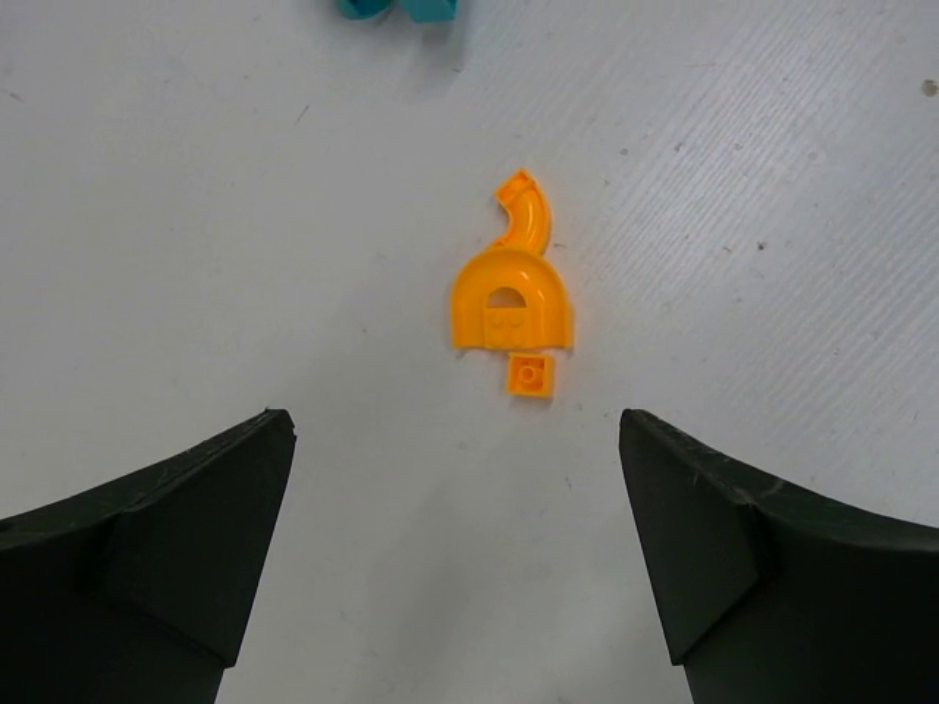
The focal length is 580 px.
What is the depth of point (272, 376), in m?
0.271
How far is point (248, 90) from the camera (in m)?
0.289
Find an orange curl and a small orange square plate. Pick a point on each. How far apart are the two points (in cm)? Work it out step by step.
Orange curl: at (524, 213), depth ~ 22.2 cm
Small orange square plate: at (530, 376), depth ~ 21.9 cm
Offset across the image ~ 6.3 cm
Depth offset = 22.2 - 21.9 = 0.3 cm
Straight-line distance = sqrt(offset across the image**2 + depth offset**2) = sqrt(6.3**2 + 0.3**2) = 6.3 cm
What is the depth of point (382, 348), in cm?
25.0
